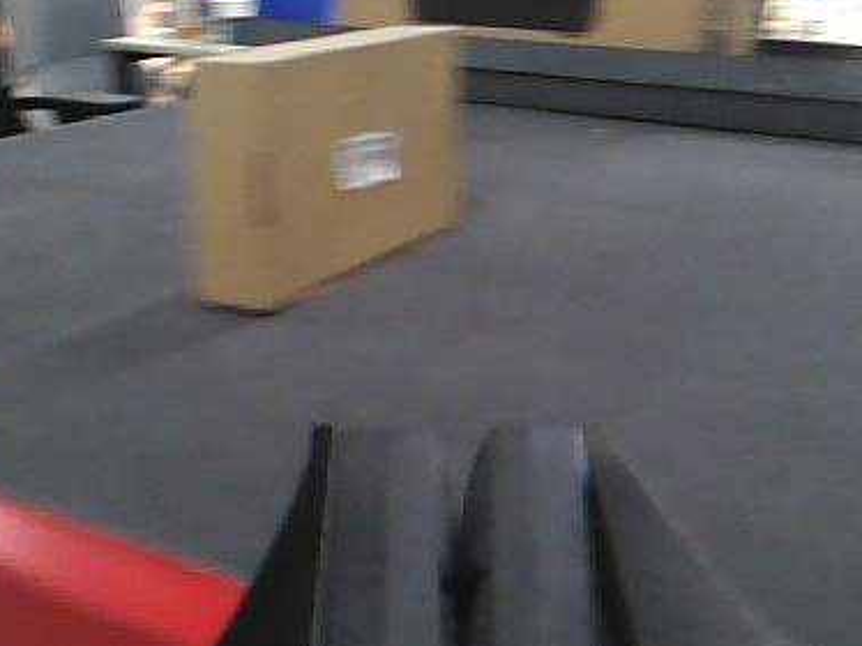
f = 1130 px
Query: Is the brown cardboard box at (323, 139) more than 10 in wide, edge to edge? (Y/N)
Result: N
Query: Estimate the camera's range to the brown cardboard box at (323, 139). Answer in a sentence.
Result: The range from the camera to the brown cardboard box at (323, 139) is 66.3 cm.
